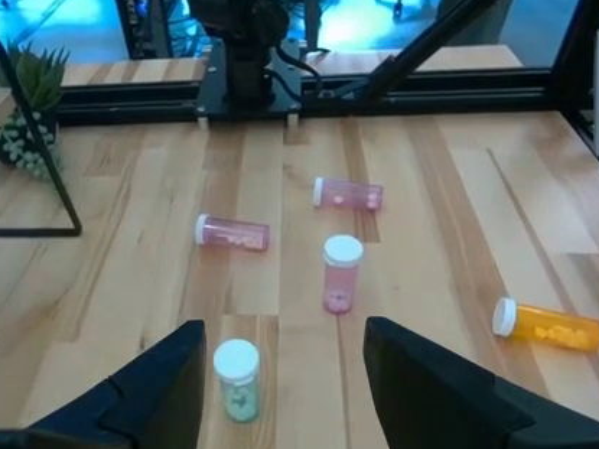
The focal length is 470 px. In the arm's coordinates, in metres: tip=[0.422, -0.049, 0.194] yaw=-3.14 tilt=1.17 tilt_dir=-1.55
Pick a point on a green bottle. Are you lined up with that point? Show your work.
Green bottle: pixel (237, 380)
Going straight down, the gripper lands: below the picture
Offset right in the picture ≈ -0.021 m
Offset up in the picture ≈ 0.078 m
Picture right, in the arm's axes = (cos(yaw), sin(yaw)) = (cos(-3.14), sin(-3.14)) = (-1.000, -0.002)
Picture up, in the arm's axes = (-sin(yaw), cos(yaw)) = (0.002, -1.000)
Move = offset right × picture right + offset up × picture up = -0.021 × (-1.000, -0.002) + 0.078 × (0.002, -1.000) = (0.021, -0.078) m
New position = tip + move = (0.422, -0.049) + (0.021, -0.078) = (0.443, -0.127) m
Length of the move = √(0.021² + (-0.078)²) = 0.081 m
Lined up (within 0.02 m)? 0.081 ≥ 0.02, so no
